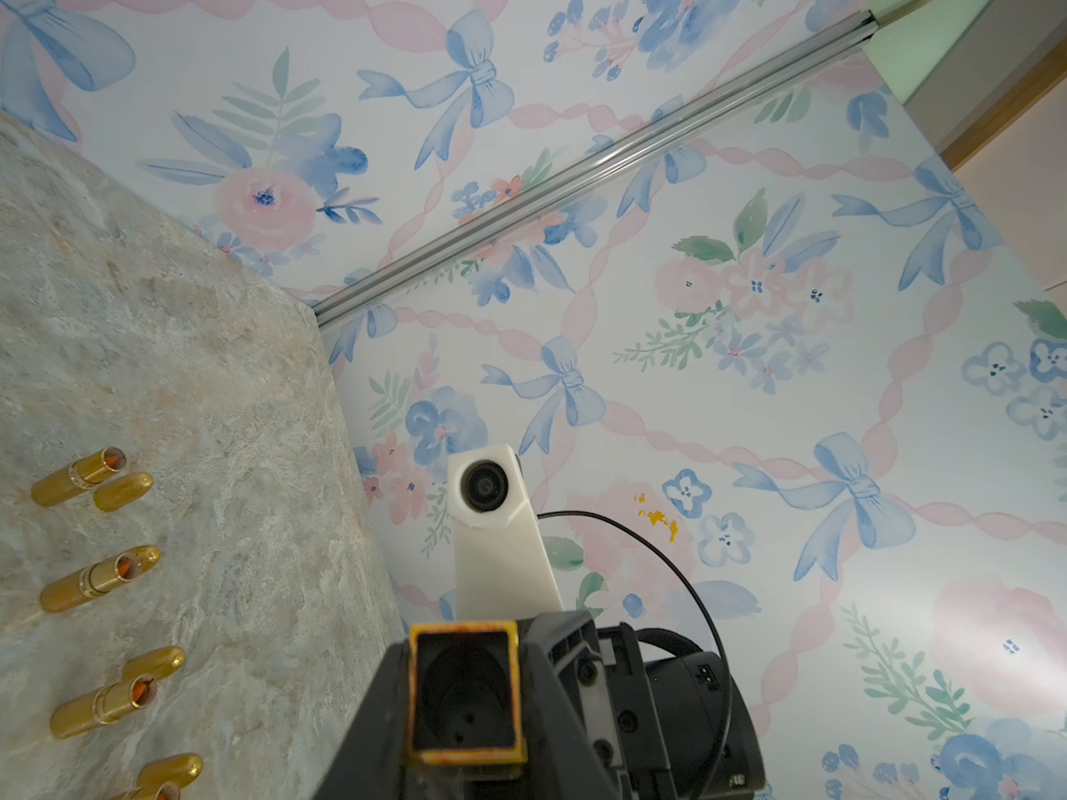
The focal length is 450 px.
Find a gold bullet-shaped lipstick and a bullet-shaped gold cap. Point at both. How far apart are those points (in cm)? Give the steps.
Gold bullet-shaped lipstick: pixel (95, 468), depth: about 28.1 cm
Bullet-shaped gold cap: pixel (135, 485), depth: about 32.2 cm
Offset in the image plane: about 1.7 cm
Depth offset = 32.2 - 28.1 = 4.1 cm
Total distance = sqrt(offset in the image plane^2 + depth offset^2) = sqrt(1.7^2 + 4.1^2) = 4.4 cm
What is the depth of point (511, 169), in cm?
68.1
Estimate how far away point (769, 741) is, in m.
0.56
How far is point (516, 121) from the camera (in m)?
0.61
